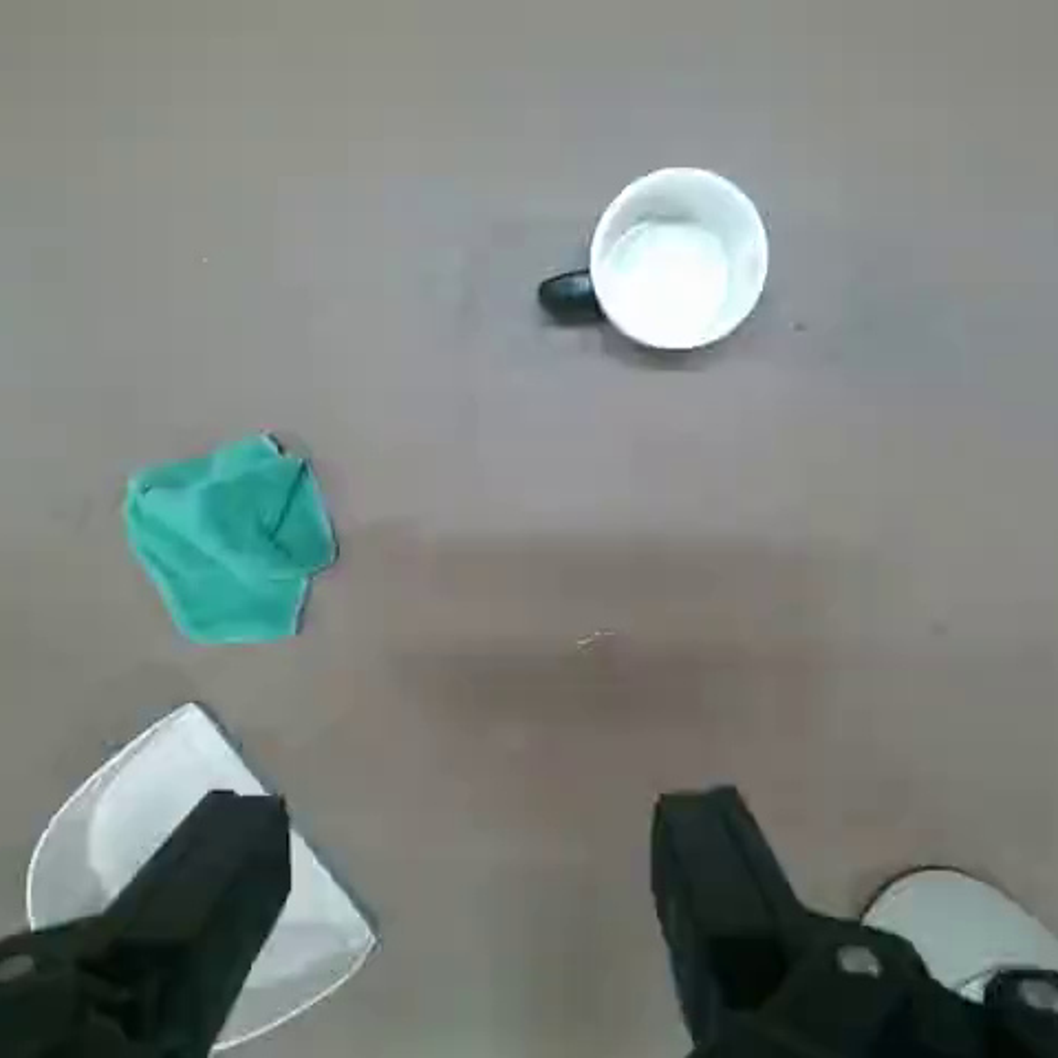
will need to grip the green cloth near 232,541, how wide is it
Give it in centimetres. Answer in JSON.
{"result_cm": 12.8}
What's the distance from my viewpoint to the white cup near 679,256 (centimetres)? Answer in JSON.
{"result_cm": 52.6}
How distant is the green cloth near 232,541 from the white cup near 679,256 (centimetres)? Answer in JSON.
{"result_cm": 33.5}
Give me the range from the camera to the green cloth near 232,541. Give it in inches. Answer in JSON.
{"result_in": 21.6}
